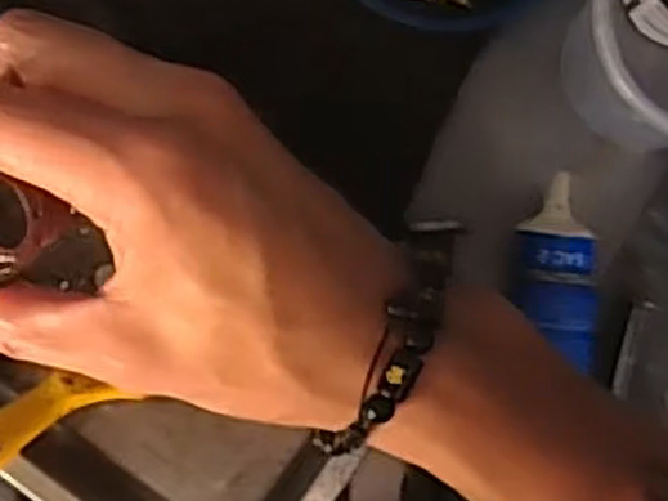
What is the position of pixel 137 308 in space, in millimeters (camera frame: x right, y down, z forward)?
(-49, 14, 250)

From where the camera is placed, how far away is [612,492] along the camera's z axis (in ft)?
0.890

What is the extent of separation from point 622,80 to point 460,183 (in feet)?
0.354

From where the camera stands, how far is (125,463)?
1.659 feet

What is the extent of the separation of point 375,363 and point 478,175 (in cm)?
30.2

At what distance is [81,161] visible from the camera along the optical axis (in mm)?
231

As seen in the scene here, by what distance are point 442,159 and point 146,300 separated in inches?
12.55

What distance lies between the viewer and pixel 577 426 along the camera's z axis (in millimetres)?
275

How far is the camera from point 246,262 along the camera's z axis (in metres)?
0.240

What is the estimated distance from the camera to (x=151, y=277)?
9.57 inches

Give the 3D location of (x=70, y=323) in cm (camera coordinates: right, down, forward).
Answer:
(-6.8, 1.9, 26.0)

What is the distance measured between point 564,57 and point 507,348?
0.315m

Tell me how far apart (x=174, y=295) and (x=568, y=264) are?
1.029 feet

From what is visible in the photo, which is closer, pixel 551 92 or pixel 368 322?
pixel 368 322

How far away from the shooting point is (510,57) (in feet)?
1.795

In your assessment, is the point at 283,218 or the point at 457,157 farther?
the point at 457,157

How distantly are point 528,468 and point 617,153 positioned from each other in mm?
322

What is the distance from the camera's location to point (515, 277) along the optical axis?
521 mm

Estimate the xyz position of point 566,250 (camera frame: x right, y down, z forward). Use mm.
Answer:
(118, 0, 518)

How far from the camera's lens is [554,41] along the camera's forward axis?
0.551 m

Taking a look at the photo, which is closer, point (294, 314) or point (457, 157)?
point (294, 314)
